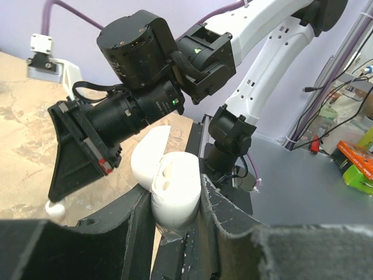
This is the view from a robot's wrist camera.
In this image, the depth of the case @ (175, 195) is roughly 10cm.
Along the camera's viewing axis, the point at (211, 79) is 28cm out.
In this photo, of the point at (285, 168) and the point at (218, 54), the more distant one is the point at (285, 168).
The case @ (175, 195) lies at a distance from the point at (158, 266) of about 26cm.
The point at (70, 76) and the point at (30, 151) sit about 24cm from each other.
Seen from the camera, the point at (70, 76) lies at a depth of 26cm.
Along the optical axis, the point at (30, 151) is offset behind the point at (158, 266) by 10cm.
